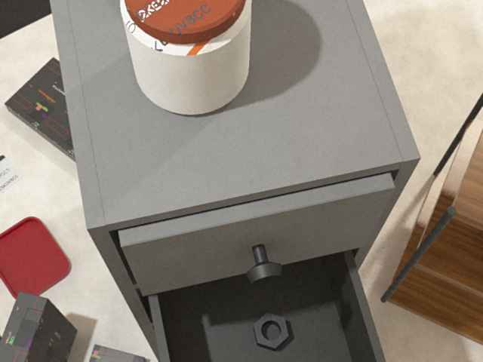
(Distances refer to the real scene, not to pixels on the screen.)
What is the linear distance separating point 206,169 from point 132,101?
0.075 m

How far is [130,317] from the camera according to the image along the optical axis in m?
1.070

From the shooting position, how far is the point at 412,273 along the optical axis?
42.76 inches

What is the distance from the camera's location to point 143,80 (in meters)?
0.496

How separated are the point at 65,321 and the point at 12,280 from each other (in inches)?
5.92

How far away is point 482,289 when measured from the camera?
2.940 ft

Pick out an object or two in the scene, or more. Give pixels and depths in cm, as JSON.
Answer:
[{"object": "tray", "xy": [31, 258], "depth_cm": 110.1}]

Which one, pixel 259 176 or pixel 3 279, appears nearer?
pixel 259 176

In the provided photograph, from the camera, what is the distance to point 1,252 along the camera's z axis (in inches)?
43.47

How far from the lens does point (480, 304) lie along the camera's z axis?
3.506 ft

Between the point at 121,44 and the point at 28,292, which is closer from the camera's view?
the point at 121,44

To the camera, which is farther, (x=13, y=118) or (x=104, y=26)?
(x=13, y=118)

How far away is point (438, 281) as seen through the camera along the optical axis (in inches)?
42.58

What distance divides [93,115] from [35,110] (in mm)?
701

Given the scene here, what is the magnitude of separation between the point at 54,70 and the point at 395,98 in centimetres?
80.9

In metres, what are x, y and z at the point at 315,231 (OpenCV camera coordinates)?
(0.057, 0.039, 0.563)

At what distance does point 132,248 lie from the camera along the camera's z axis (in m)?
0.501

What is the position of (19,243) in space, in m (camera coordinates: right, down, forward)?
(-0.337, 0.095, 1.110)
